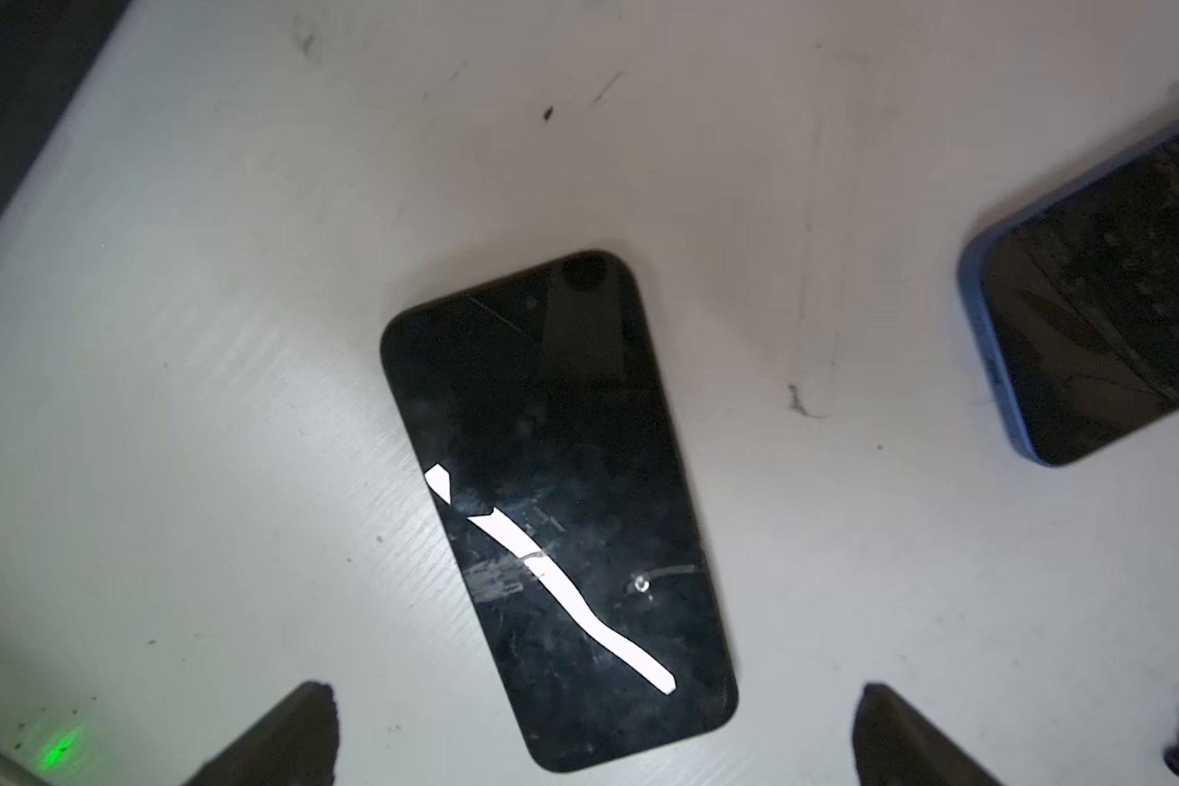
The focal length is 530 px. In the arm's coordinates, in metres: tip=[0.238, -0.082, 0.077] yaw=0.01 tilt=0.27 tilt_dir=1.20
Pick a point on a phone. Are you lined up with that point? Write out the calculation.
Phone: at (521, 367)
Spot straight below the gripper: (573, 551)
Error right in the image ~ -0.013 m
Error up in the image ~ 0.051 m
Image right, in the arm's axes = (cos(yaw), sin(yaw)) = (cos(0.01), sin(0.01)) = (1.000, 0.010)
Image up, in the arm's axes = (-sin(yaw), cos(yaw)) = (-0.010, 1.000)
Move = error right * image right + error up * image up = -0.013 * (1.000, 0.010) + 0.051 * (-0.010, 1.000) = (-0.014, 0.051) m
Goal = tip + move = (0.238, -0.082) + (-0.014, 0.051) = (0.224, -0.031) m
Distance to move = sqrt((-0.014)**2 + 0.051**2) = 0.053 m
Lined up (within 0.02 m)? 0.053 >= 0.02, so no
